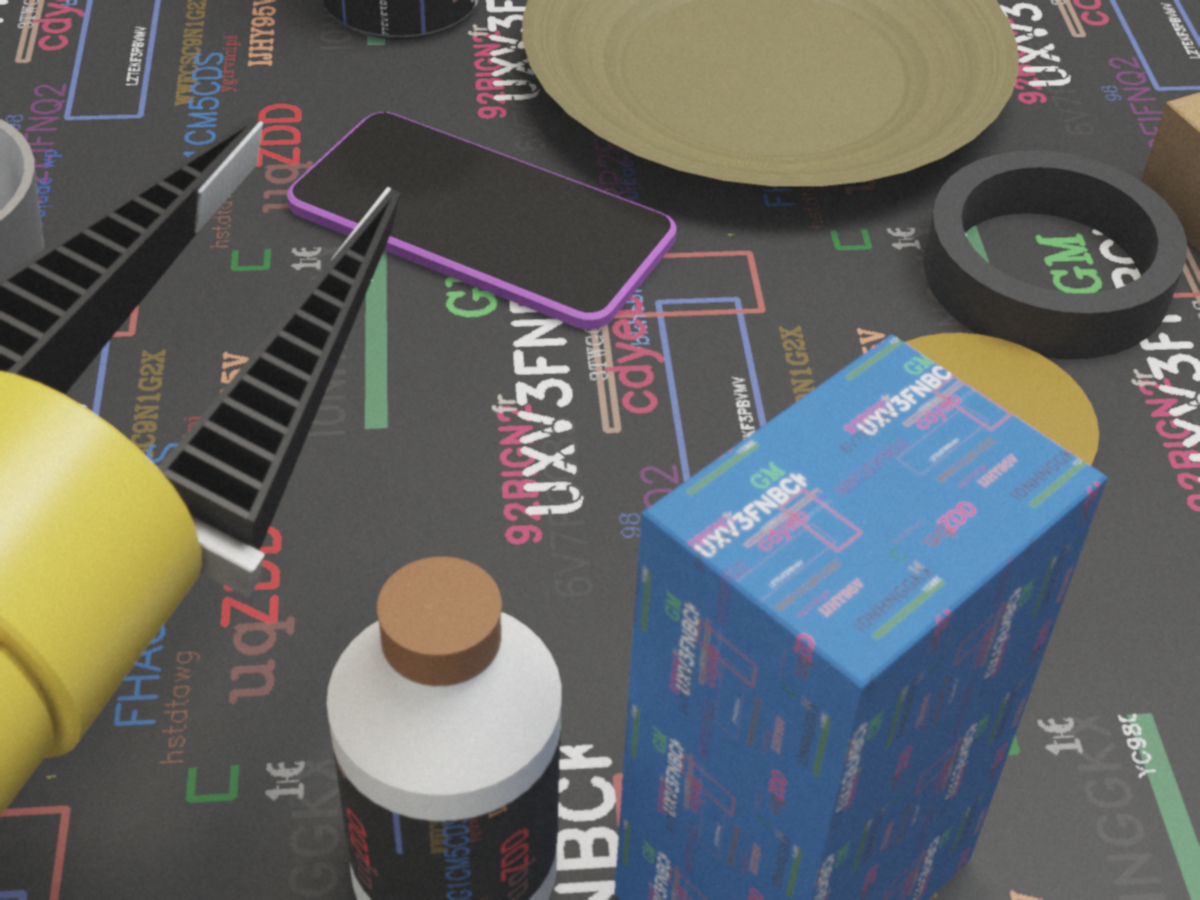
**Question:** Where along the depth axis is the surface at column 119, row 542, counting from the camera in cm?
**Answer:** ~38.5 centimetres

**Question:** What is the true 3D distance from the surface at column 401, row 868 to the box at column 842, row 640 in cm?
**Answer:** ~16.0 centimetres

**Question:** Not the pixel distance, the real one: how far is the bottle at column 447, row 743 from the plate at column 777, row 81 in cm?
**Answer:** ~43.7 centimetres

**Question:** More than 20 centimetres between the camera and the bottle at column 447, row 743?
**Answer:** Yes

